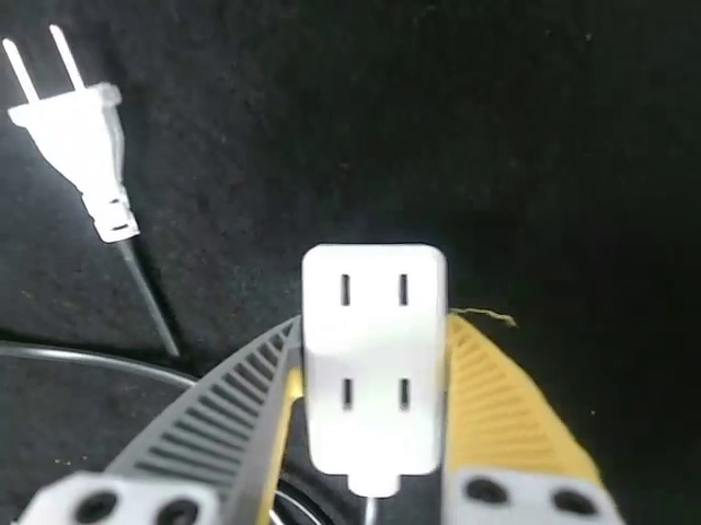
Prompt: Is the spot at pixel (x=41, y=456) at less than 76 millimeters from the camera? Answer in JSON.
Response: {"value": false}

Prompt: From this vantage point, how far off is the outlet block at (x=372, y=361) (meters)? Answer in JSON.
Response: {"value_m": 0.109}

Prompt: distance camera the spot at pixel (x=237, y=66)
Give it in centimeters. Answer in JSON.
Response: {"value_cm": 12.6}

